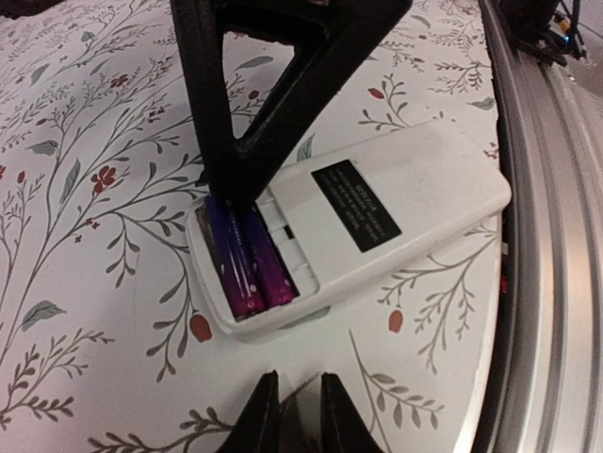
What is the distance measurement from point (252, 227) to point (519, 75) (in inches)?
9.90

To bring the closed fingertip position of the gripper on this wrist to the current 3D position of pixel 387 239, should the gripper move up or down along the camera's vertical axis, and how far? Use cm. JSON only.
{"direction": "up", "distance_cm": 4.6}

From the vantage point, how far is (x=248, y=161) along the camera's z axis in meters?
0.09

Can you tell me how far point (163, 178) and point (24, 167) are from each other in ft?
0.34

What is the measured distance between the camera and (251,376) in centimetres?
9.9

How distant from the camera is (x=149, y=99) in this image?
169 mm

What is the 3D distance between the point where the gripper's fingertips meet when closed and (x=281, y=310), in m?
0.03

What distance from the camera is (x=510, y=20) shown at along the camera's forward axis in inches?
10.00

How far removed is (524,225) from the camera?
13.2 cm

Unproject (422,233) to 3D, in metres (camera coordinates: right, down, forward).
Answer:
(0.044, 0.004, 0.109)

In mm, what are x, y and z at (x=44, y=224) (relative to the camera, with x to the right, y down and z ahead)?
(-126, 1, 125)

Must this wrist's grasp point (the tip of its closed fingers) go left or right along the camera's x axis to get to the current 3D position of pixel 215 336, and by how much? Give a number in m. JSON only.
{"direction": "left", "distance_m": 0.030}

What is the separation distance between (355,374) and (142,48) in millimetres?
253

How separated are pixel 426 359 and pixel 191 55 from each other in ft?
0.40

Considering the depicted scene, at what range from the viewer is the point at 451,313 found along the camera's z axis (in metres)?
0.11

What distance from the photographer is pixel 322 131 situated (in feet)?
0.51

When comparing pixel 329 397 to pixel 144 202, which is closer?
pixel 329 397

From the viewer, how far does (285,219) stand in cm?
11.2

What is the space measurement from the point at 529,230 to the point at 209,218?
148 mm

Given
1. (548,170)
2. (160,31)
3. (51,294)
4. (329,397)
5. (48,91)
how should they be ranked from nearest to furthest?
1. (329,397)
2. (51,294)
3. (548,170)
4. (48,91)
5. (160,31)

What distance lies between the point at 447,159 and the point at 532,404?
110 millimetres

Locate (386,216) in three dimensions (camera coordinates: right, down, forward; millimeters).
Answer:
(32, -2, 113)

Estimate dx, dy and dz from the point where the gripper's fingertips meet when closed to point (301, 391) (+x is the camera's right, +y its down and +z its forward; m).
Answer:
(0.001, 0.003, 0.001)

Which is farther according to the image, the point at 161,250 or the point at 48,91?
the point at 48,91

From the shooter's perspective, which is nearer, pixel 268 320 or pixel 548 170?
pixel 268 320

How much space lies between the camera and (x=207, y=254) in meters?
0.11

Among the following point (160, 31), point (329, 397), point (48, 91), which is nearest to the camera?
point (329, 397)
